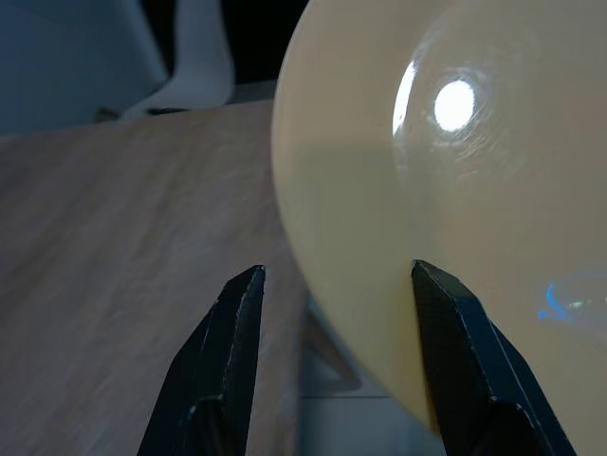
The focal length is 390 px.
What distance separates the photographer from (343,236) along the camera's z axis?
111 millimetres

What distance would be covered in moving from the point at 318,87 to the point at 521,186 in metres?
0.069

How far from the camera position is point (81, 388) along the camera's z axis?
275 mm

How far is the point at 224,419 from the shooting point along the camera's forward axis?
0.223ft

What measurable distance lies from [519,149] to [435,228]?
3.5cm

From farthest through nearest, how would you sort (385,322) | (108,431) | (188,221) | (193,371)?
1. (188,221)
2. (108,431)
3. (385,322)
4. (193,371)

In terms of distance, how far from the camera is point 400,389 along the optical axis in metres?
0.091

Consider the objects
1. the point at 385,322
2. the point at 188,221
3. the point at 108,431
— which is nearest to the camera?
the point at 385,322

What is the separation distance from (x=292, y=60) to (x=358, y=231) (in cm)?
5.9

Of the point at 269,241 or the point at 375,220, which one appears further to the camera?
the point at 269,241

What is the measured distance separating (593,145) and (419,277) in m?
0.067

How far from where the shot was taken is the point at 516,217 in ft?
0.368

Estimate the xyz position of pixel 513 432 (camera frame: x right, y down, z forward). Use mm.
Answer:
(35, 35, 65)

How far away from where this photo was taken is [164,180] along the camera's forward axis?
1.358ft

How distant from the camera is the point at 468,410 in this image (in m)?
0.073

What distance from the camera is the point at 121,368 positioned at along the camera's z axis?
0.919ft

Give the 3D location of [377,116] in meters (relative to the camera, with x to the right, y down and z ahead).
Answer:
(0.024, -0.036, 0.125)

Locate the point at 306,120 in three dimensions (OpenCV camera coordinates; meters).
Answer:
(0.000, -0.034, 0.122)

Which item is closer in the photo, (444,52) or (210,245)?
(444,52)

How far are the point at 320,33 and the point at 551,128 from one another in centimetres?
7.7

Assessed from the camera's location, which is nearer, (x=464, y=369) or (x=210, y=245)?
(x=464, y=369)

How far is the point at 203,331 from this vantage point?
8.2cm

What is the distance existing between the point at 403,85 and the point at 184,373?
107mm
